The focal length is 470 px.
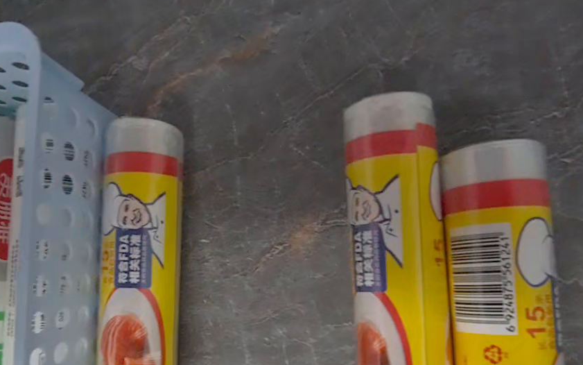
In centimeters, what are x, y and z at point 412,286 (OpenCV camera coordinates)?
(4.8, 4.0, 18.7)

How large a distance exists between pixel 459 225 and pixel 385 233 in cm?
2.9

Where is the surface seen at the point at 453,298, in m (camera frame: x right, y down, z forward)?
(0.065, 0.045, 0.191)

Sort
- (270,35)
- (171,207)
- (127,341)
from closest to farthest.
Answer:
(127,341)
(171,207)
(270,35)

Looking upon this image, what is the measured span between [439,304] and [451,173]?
0.051 metres

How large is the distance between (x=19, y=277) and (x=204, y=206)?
0.102 meters

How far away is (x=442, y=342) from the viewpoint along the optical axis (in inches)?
7.31

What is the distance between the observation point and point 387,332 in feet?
0.608

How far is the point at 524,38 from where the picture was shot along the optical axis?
23.7cm

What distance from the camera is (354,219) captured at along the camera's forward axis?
0.206m

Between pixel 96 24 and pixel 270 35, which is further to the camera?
pixel 96 24

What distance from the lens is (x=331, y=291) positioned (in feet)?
0.760

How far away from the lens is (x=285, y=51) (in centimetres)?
26.2

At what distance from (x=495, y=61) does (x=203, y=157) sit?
5.96 inches

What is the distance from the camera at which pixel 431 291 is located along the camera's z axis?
0.616 ft

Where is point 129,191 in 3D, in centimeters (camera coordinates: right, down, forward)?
(-7.8, 0.5, 22.0)

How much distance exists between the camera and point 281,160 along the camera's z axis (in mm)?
250

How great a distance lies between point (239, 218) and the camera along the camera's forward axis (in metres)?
0.249

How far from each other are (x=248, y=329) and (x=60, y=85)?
0.464ft

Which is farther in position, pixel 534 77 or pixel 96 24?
pixel 96 24

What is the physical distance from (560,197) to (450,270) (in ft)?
0.213

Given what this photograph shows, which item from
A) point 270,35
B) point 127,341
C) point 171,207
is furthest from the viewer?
point 270,35

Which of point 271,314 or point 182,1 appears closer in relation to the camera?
point 271,314
